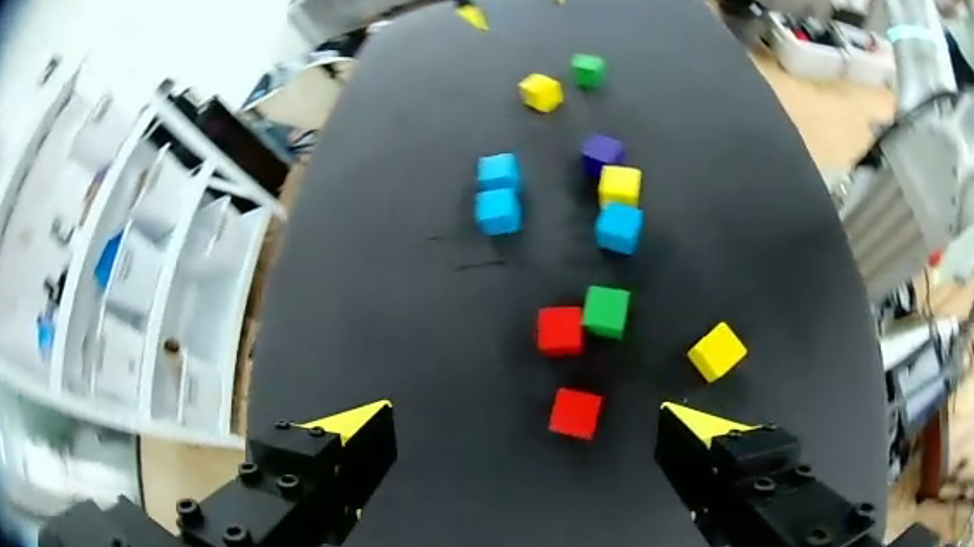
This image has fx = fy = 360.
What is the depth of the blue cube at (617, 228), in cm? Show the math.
Real size ≈ 3.9 cm
Opposite edges: (612, 251), (623, 206)
Size in pixels = √((623 − 612)² + (251 − 206)²) = 46 px
Distance from the camera = focal length × real size ÷ size in pixels = 360 × 3.9 ÷ 46 = 30.5 cm
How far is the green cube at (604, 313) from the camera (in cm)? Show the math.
Real size ≈ 3.5 cm
Opposite edges: (601, 335), (609, 289)
Size in pixels = √((609 − 601)² + (335 − 289)²) = 47 px
Distance from the camera = focal length × real size ÷ size in pixels = 360 × 3.5 ÷ 47 = 26.8 cm
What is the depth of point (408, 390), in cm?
30.0
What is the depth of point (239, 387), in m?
1.186
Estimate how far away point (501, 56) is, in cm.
47.2
